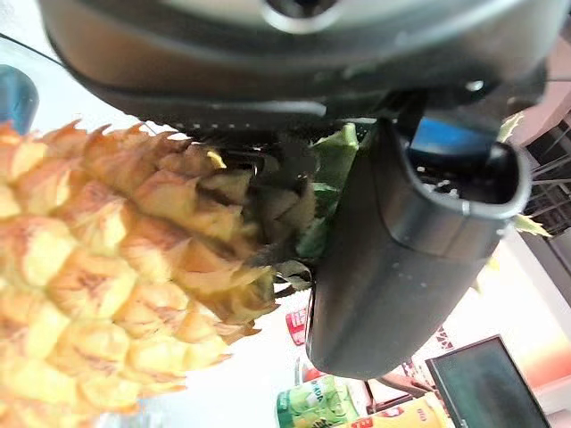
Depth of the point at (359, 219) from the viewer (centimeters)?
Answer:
6.2 centimeters
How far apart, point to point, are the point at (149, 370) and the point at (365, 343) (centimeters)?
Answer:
6.4 centimeters
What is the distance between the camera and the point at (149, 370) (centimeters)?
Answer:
8.2 centimeters
